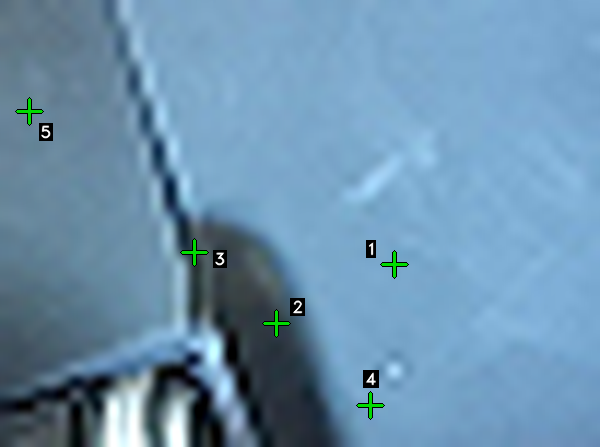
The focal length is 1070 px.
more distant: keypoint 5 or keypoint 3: Keypoint 5
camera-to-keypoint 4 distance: 15.1 in
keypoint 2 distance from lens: 15.7 in
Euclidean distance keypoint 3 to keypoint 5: 5.0 in
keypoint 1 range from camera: 15.5 in
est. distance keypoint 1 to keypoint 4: 2.1 in
